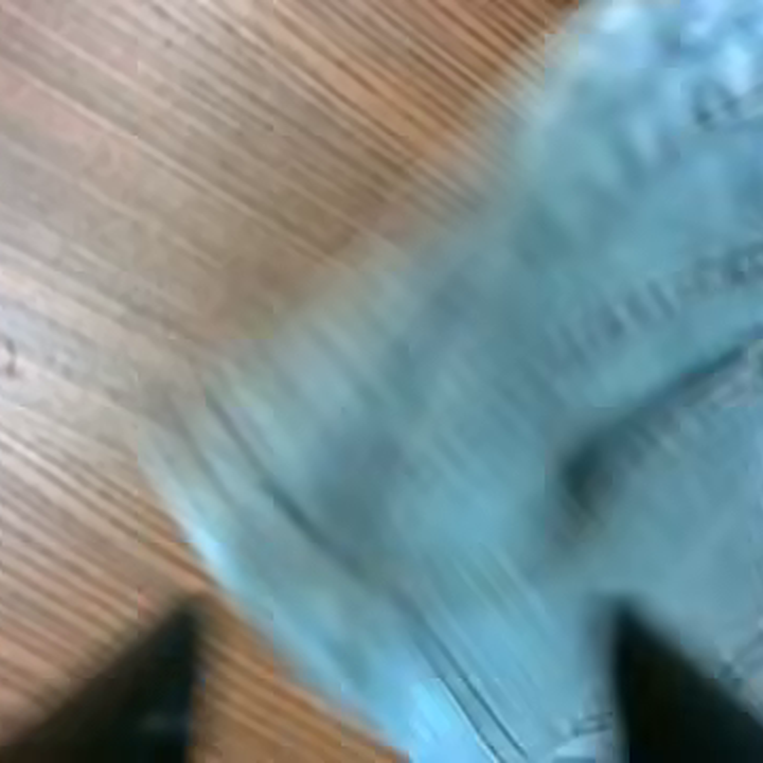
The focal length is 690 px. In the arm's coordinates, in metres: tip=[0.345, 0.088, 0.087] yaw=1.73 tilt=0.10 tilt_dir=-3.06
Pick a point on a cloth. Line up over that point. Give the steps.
Cloth: at (698, 393)
Where the gripper would land: (405, 377)
Error right in the image ≈ 0.082 m
Error up in the image ≈ -0.004 m
Image right, in the arm's axes = (cos(yaw), sin(yaw)) = (cos(1.73), sin(1.73)) = (-0.159, 0.987)
Image up, in the arm's axes = (-sin(yaw), cos(yaw)) = (-0.987, -0.159)
Move = error right · image right + error up · image up = 0.082 · (-0.159, 0.987) + (-0.004) · (-0.987, -0.159) = (-0.009, 0.082) m
Goal = tip + move = (0.345, 0.088) + (-0.009, 0.082) = (0.336, 0.170) m
Length of the move = √((-0.009)² + 0.082²) = 0.082 m
Already lined up (within 0.02 m)? 0.082 ≥ 0.02, so no
